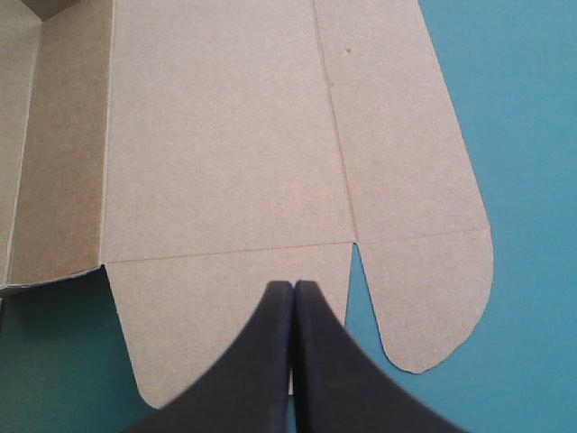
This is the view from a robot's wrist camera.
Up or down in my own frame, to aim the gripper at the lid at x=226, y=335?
Move down.
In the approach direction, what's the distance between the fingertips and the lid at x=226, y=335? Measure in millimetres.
Still 134 mm.
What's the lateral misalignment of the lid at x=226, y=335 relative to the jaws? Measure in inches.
1.6 in to the left, approximately.
